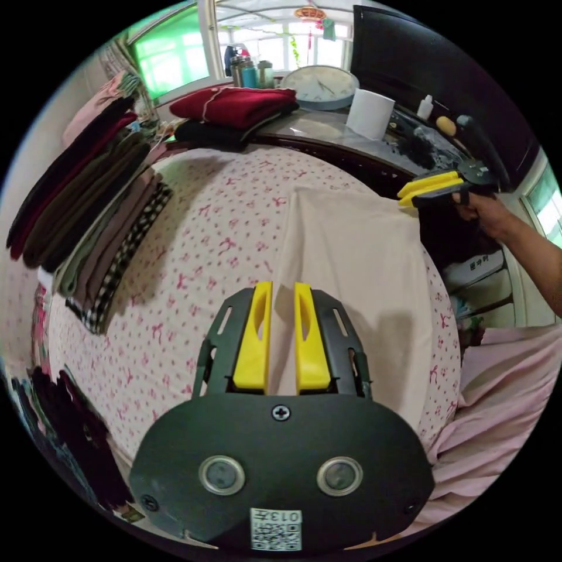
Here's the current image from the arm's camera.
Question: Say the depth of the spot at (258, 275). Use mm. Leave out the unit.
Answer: 243

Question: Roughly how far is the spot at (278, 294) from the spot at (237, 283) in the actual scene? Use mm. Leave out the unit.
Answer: 65

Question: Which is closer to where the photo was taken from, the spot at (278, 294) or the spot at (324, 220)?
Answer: spot at (278, 294)

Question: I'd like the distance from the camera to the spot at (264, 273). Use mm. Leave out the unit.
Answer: 244

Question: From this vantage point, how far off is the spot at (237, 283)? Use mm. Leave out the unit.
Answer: 241

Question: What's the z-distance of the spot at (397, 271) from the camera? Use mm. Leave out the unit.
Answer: 238

